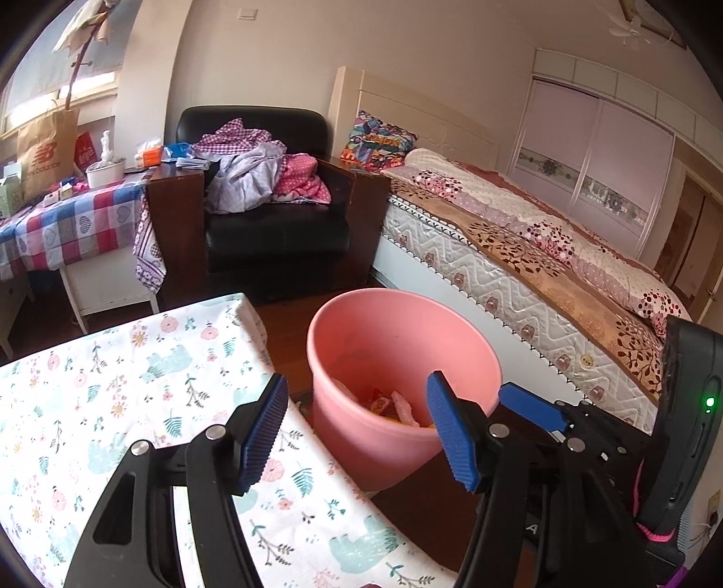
Is it the pink bucket at [402, 335] or the surface at [447, 301] that's farther from the camera?
The surface at [447, 301]

How far does the camera sit from the surface at [310, 104] (cm)?
128.8 cm

distance camera the surface at [508, 388]
(Unit: cm)
18.1 cm

Tell me the distance from the viewpoint to the bed at [520, 253]. (Unit: cm)
78.9 cm

How long would a straight line from the bed at [520, 253] to the surface at [317, 154] be (cm)?
113.7 cm

Check which of the surface at [317, 154] and the surface at [434, 240] is farther from the camera.
The surface at [317, 154]

Can you tell how far the surface at [332, 411] is from the camera (cm)?
26.0 cm

